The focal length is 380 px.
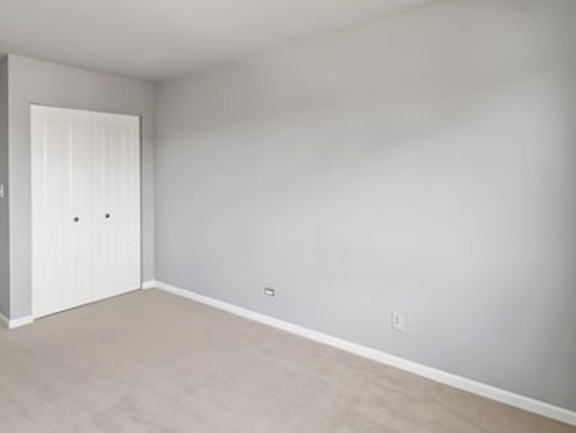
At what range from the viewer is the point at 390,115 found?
2.86m

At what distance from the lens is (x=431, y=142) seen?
107 inches

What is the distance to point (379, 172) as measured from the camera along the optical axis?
2.96 m

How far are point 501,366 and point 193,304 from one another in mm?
2728

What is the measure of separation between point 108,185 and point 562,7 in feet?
13.3

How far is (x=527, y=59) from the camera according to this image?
2384 millimetres

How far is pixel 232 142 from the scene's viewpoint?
376cm

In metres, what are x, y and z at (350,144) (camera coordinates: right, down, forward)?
(0.45, -0.58, 3.05)

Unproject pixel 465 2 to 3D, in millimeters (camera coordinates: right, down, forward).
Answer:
(1112, -1386, 2510)

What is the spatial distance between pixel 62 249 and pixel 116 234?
628 millimetres

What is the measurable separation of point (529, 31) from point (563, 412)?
2.17 m

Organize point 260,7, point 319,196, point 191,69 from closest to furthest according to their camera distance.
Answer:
point 260,7 < point 319,196 < point 191,69

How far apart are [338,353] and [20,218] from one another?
10.1 feet

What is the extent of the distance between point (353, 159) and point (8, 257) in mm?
3200

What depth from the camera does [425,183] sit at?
279cm

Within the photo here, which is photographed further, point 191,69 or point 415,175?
point 191,69

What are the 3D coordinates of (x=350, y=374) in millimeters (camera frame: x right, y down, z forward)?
(390, 1069, 2918)

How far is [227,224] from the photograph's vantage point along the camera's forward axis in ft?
12.8

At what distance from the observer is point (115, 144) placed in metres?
4.06

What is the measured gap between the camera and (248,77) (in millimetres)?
3585

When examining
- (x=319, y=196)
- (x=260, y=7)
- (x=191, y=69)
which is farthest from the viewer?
(x=191, y=69)

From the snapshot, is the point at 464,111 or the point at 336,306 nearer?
the point at 464,111

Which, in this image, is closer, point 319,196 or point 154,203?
point 319,196
